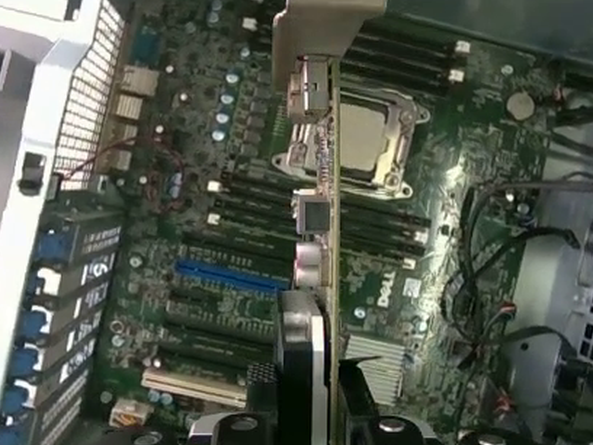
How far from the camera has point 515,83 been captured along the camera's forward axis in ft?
1.357

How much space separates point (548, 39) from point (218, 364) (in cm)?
31.8

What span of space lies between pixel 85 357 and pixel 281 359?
28.4 centimetres

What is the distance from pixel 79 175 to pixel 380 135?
7.97 inches

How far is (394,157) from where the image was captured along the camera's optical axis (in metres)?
0.407

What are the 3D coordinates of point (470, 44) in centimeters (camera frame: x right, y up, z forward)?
(11.9, 12.2, 39.2)

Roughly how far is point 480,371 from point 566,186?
0.148 m

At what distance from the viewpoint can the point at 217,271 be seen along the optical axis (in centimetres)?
40.1

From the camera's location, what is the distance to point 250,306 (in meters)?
0.412

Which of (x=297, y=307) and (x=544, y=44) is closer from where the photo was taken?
(x=297, y=307)

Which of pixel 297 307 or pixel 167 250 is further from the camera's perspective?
pixel 167 250

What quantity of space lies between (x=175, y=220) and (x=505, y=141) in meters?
0.244

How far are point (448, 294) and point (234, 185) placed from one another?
0.173m

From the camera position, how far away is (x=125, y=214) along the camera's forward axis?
0.402m

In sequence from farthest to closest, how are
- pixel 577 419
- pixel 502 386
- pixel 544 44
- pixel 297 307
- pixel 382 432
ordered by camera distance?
pixel 502 386 > pixel 544 44 > pixel 577 419 > pixel 297 307 > pixel 382 432

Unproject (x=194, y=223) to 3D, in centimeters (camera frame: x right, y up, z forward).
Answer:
(-7.3, 0.0, 40.5)

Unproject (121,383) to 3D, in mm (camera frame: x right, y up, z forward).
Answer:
(-126, -115, 410)

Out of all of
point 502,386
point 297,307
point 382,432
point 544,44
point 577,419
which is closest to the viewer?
point 382,432

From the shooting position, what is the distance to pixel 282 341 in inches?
5.59

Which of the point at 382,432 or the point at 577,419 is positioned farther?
the point at 577,419

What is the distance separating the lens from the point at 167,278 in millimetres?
405

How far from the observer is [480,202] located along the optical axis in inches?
16.11

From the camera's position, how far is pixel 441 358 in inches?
16.58
